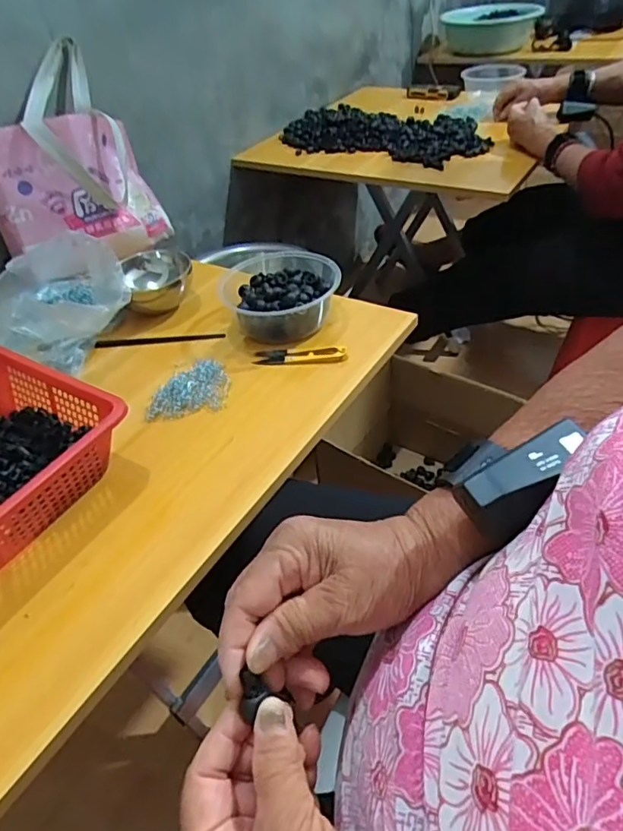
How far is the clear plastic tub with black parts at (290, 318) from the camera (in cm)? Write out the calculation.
Endpoints: (220, 286), (338, 286)
Physical size: about 14.3 cm
Size in the image = 338 - 220 = 118 px
Focal length: about 540 px
Distance from the camera = focal length * physical size / size in the image = 540 * 14.3 / 118 = 65.4 cm
